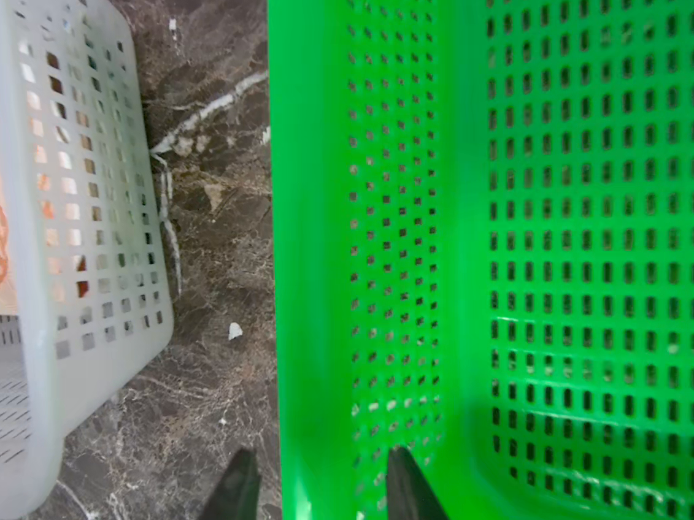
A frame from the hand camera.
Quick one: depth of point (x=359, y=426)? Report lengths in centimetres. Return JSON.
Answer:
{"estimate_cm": 12.7}
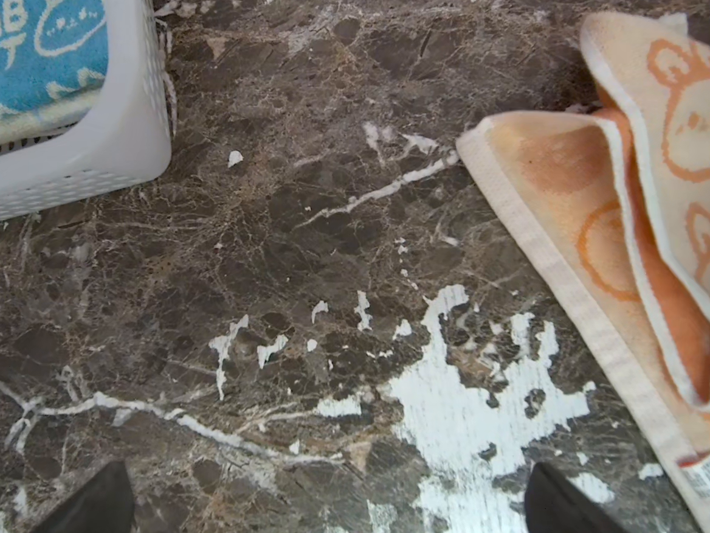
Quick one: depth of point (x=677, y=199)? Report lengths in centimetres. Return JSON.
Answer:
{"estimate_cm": 20.2}
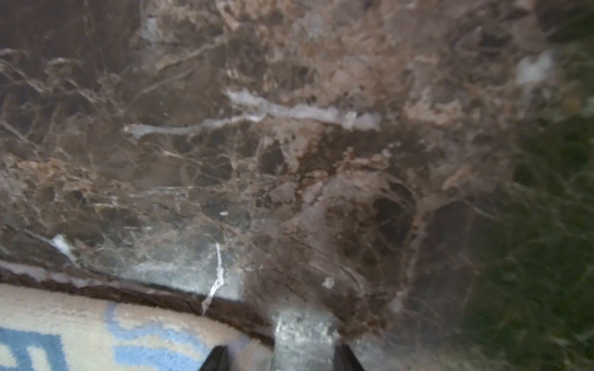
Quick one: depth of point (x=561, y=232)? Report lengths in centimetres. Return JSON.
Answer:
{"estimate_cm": 8.6}
